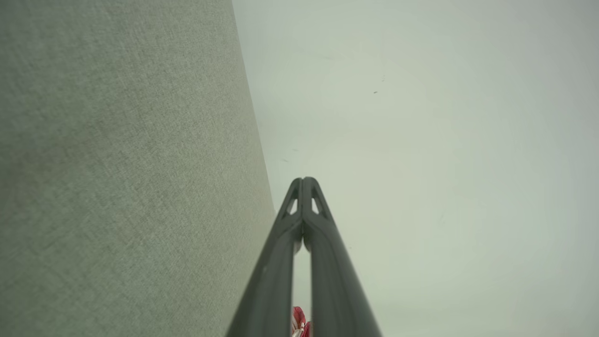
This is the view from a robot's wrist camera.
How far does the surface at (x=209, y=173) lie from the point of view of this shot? 0.267m
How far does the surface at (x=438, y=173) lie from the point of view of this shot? 0.552m
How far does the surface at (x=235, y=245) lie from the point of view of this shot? 0.334m
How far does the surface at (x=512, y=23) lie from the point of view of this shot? 0.383m
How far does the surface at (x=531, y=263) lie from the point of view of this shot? 0.627m
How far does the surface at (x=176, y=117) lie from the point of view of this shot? 0.211m
